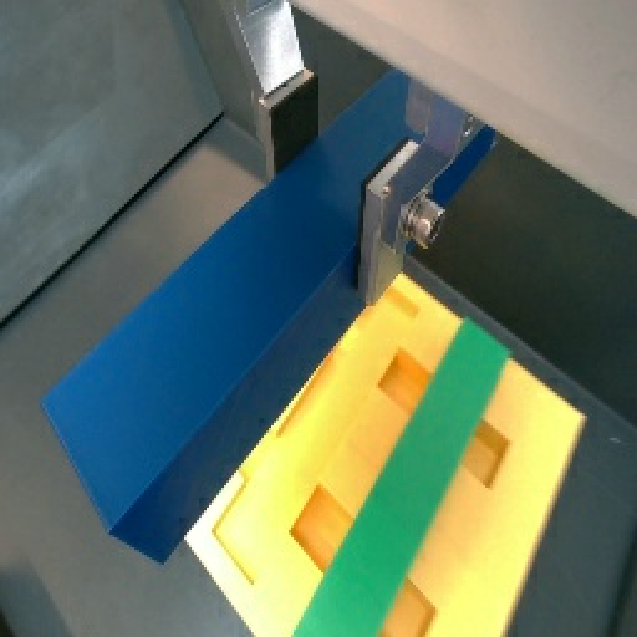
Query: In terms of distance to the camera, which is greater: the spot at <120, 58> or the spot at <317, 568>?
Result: spot at <120, 58>
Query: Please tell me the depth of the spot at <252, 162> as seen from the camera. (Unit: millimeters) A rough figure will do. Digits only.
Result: 472
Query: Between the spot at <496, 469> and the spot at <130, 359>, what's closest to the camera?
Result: spot at <130, 359>
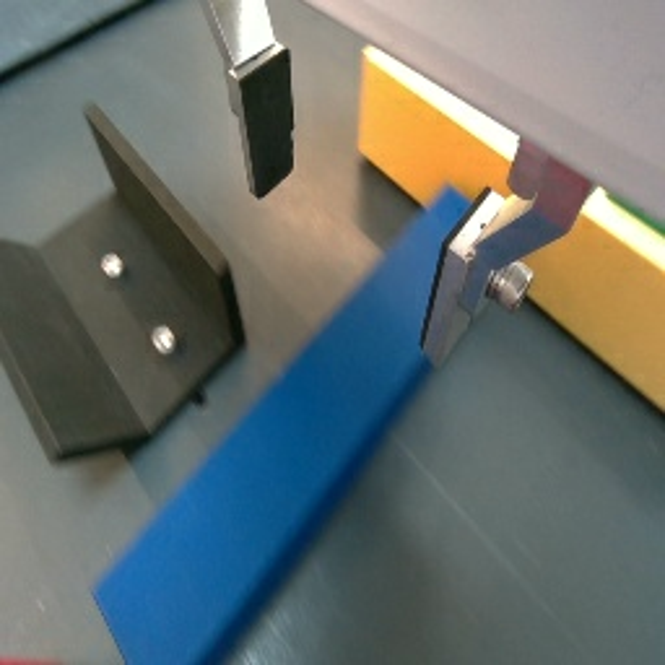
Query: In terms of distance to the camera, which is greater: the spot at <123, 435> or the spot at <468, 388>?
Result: spot at <468, 388>
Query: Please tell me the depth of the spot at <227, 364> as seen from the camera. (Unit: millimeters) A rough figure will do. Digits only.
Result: 204
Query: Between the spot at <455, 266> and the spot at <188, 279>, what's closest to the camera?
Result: spot at <455, 266>
